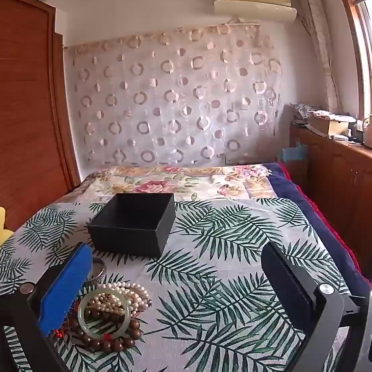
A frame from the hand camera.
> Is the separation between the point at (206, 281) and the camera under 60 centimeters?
yes
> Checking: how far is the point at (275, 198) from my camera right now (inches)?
18.6
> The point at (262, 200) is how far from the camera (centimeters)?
47.5
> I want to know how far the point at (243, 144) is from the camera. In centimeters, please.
215.7
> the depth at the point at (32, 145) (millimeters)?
982
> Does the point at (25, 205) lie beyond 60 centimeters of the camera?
yes
